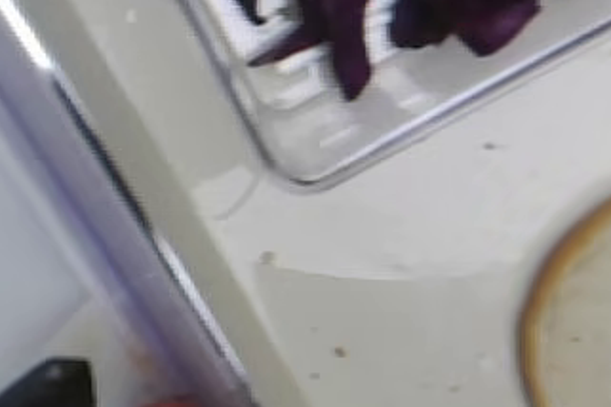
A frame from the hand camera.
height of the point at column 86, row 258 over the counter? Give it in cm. 0.0 centimetres.
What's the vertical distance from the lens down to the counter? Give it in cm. 22.4 centimetres.
